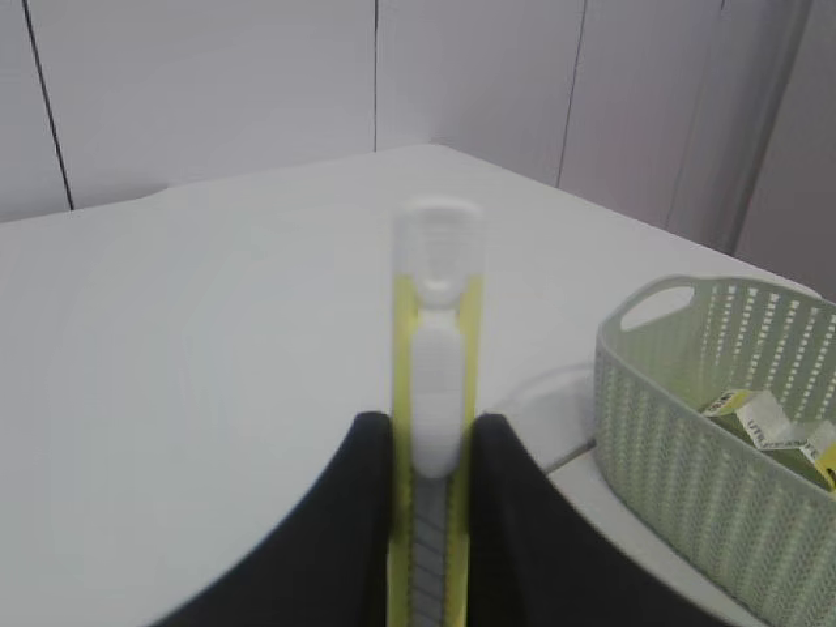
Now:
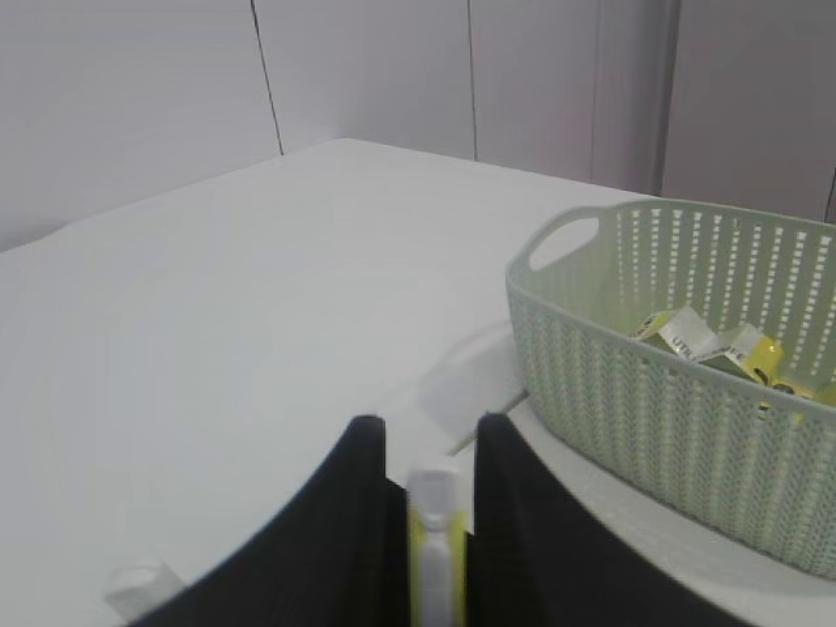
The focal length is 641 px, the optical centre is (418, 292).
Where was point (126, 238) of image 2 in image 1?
[222, 211]
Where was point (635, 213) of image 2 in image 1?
[731, 289]
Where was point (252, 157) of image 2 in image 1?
[347, 149]
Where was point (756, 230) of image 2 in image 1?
out of view
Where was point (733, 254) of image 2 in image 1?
[824, 348]
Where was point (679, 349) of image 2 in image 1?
[753, 432]
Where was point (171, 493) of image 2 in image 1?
[248, 474]
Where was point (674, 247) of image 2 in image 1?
[764, 329]
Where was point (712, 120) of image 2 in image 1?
[806, 179]
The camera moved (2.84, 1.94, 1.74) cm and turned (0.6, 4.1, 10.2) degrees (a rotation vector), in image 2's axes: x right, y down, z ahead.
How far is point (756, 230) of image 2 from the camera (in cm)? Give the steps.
Same point in image 1: out of view, so can't triangulate
Depth by eye ≈ 36.7 cm
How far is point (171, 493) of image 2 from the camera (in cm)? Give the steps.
Same point in image 1: (248, 474)
Lens distortion: small
With the camera's turn undone = (248, 474) rotated by (-0.6, -4.1, -10.2) degrees = (234, 517)
Shift in x = 234 − 171 = 63 px
Pixels from centre = 234 − 418 = -184 px
Depth = (focal length × move right − pixels from centre × move ahead) ÷ shift = (641 × 2.84 − (-184) × 1.74) ÷ 63 = (1820.44 − (-320.16)) ÷ 63 = 2140.6 ÷ 63 = 34.0 cm
